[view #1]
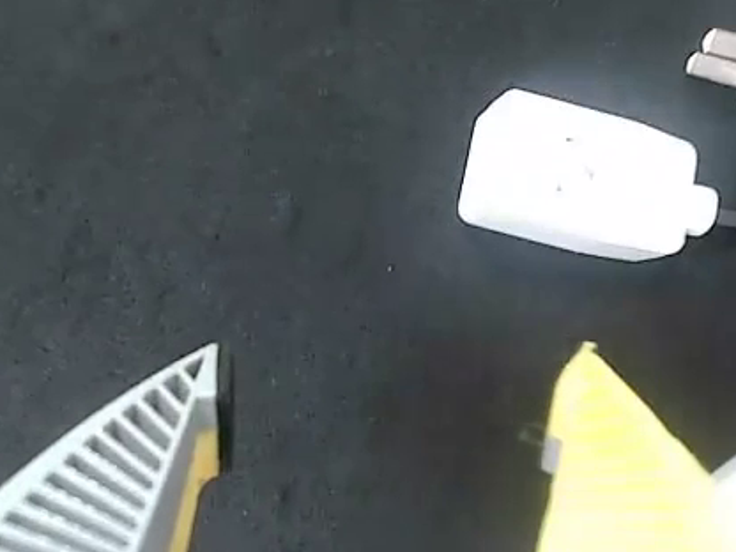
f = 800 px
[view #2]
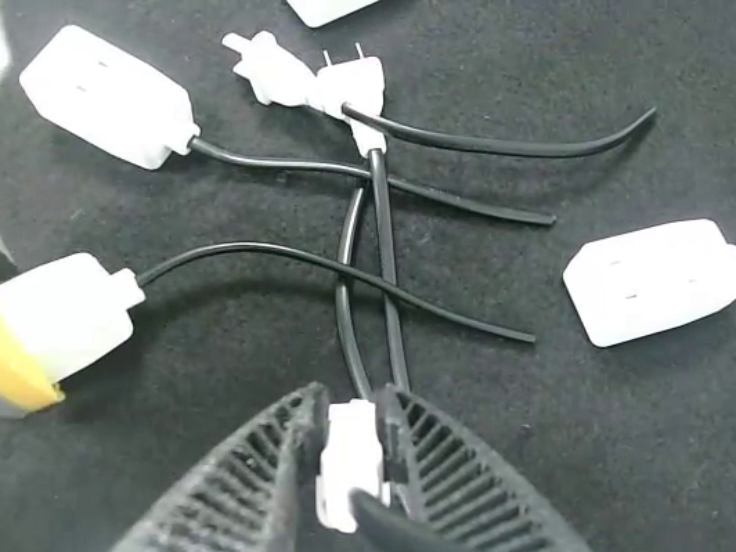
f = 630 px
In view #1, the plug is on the right.
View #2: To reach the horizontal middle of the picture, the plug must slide right.
